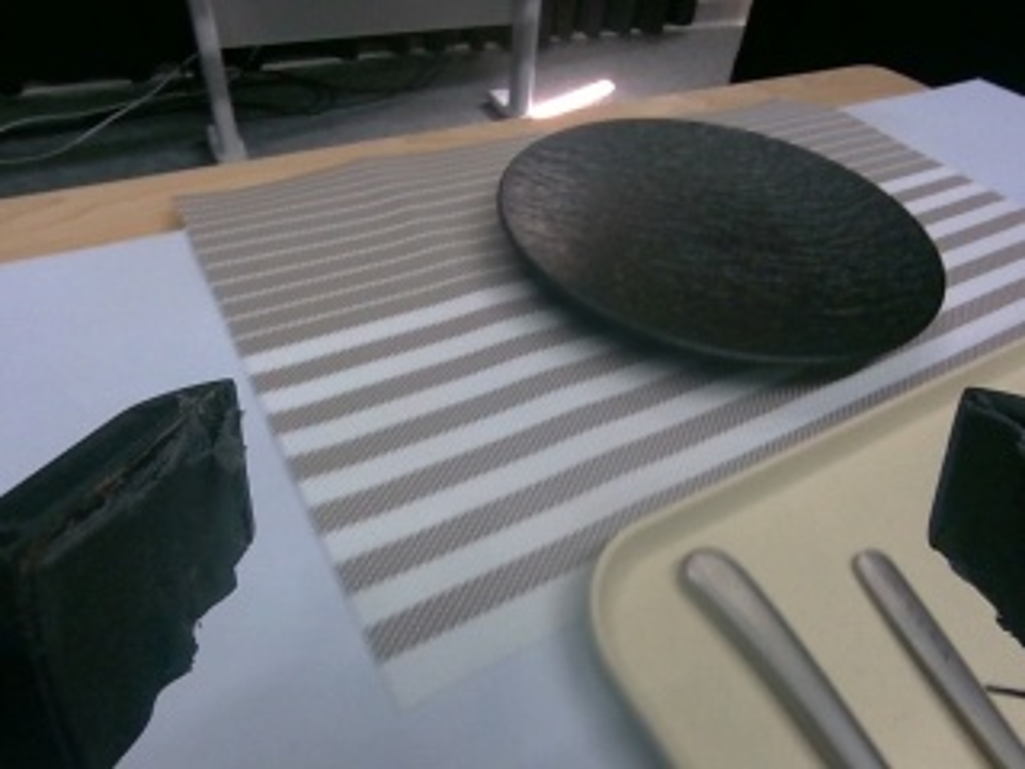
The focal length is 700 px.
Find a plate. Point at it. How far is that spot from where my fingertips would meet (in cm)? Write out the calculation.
Where the fingertips would meet: pixel (584, 431), depth: about 11.4 cm
Plate: pixel (719, 232), depth: about 34.8 cm
Ahead = object depth - fingertip depth = 34.8 - 11.4 = 23.4 cm
Right of the fingertips: about 8.7 cm
Down from the fingertips: about -8.4 cm
Distance = sqrt(ahead^2 + right^2 + down^2) = sqrt(23.4^2 + 8.7^2 + (-8.4)^2) = 26.3 cm
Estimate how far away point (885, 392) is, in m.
0.29
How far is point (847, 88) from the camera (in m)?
0.58
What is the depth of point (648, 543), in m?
0.21
